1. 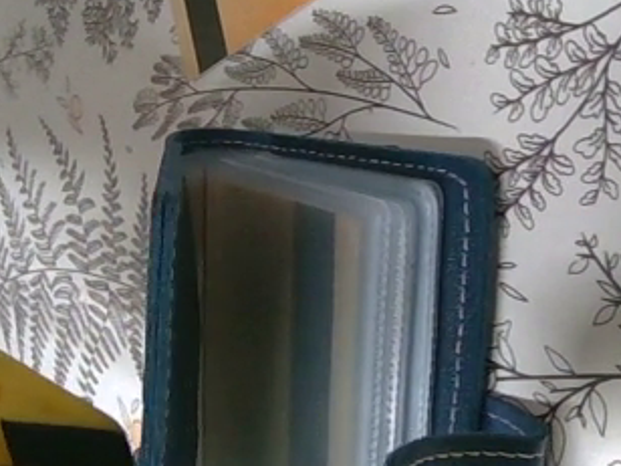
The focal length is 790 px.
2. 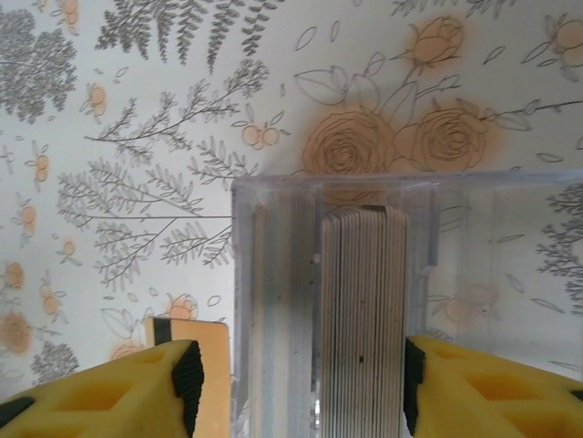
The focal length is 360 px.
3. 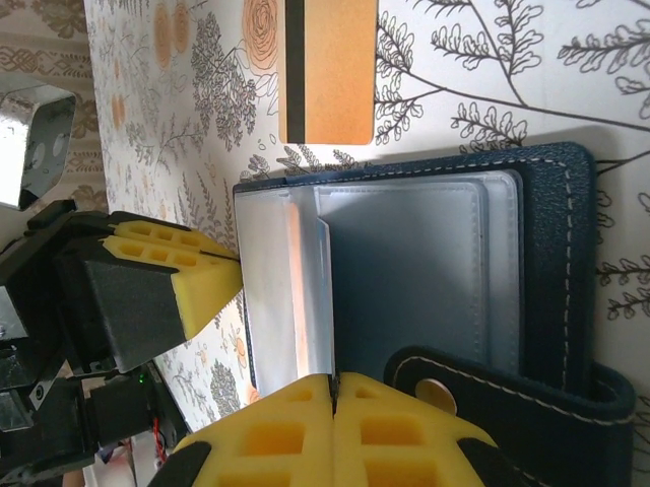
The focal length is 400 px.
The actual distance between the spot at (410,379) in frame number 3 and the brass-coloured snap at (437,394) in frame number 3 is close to 8 millimetres.
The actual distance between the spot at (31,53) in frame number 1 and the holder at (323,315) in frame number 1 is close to 174 millimetres.
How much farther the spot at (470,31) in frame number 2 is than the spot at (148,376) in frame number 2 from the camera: 66 millimetres.
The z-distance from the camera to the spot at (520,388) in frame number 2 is 67 millimetres.
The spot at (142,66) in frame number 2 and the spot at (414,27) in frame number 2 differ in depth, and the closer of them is the spot at (414,27) in frame number 2.
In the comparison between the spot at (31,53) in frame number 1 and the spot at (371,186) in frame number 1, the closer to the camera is the spot at (371,186) in frame number 1.
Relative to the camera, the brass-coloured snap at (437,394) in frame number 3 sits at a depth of 87 millimetres.
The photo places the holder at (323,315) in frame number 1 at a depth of 139 millimetres.
